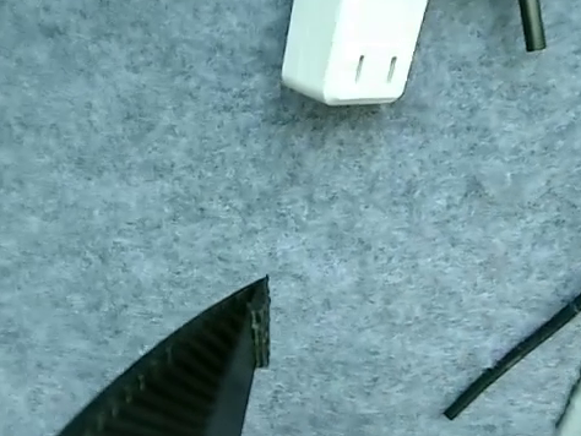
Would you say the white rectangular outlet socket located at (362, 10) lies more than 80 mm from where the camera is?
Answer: Yep
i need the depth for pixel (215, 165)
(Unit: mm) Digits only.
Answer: 172
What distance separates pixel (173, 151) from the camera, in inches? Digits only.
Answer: 6.7
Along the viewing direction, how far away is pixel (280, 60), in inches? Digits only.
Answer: 6.2
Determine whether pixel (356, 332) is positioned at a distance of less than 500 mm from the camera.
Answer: Yep
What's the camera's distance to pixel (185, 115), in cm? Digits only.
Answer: 16.4
